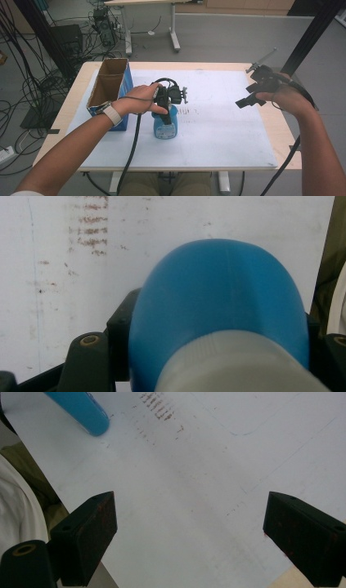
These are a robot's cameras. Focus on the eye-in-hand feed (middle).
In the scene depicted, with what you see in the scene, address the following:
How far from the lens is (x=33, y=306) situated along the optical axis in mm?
225

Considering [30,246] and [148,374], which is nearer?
[148,374]

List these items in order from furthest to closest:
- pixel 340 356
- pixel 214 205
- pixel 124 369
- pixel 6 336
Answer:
pixel 6 336 > pixel 214 205 > pixel 124 369 > pixel 340 356

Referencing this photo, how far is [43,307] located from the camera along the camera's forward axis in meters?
0.224

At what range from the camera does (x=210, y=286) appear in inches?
2.90

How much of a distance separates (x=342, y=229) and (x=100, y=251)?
0.330m

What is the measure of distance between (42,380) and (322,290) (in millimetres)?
395

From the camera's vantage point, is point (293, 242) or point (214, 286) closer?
point (214, 286)

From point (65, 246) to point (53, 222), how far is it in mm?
26

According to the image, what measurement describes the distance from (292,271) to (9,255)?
0.955 feet

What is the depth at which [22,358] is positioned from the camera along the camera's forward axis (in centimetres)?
23.9

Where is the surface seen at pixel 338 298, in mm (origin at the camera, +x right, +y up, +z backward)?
(246, -6, -288)

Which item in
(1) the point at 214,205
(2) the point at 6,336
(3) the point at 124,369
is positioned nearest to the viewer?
(3) the point at 124,369

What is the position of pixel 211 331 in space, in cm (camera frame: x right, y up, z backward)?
(1.3, -1.2, -6.7)

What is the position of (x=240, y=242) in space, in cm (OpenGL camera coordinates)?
(6.3, 4.8, -18.4)

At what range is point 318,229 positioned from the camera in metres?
0.194

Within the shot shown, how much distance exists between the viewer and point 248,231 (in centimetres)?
19.7

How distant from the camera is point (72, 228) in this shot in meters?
0.205

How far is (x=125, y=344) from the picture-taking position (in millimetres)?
82

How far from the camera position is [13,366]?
0.242 m

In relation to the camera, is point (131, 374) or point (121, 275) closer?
point (131, 374)

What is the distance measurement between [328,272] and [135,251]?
31.0 centimetres
